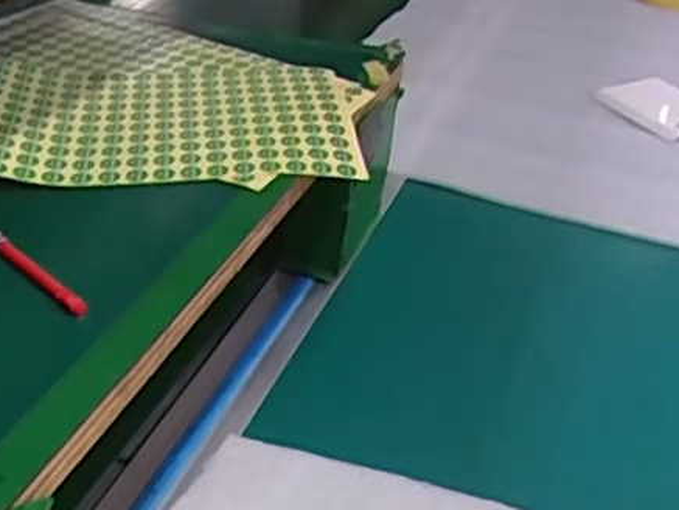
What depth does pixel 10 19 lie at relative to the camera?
1.838 ft

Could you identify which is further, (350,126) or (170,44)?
(170,44)

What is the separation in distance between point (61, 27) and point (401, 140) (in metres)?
0.256

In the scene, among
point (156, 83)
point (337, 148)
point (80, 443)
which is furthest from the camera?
point (156, 83)

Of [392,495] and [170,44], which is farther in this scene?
[170,44]

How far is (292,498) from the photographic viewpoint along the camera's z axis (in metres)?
0.390

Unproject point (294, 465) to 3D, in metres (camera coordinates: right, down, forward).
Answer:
(-0.020, 0.094, 0.406)

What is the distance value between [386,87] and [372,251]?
10.8 cm

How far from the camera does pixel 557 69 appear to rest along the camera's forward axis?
2.726 feet

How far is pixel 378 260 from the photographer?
1.868ft

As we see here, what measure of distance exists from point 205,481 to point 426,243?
233mm

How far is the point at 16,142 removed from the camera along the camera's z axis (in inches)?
16.64

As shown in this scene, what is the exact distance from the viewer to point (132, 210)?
15.74 inches

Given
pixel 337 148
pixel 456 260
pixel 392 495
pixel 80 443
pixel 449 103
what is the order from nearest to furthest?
pixel 80 443, pixel 392 495, pixel 337 148, pixel 456 260, pixel 449 103

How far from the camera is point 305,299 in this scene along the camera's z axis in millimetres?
523

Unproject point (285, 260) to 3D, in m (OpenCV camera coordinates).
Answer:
(-0.032, 0.003, 0.536)

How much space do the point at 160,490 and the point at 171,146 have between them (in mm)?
158

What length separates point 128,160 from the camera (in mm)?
422

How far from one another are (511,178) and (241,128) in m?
0.268

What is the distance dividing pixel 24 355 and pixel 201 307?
0.066 metres

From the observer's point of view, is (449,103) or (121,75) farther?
(449,103)

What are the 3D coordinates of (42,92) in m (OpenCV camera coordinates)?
(-0.153, -0.084, 0.472)

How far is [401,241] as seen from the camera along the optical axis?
574 mm
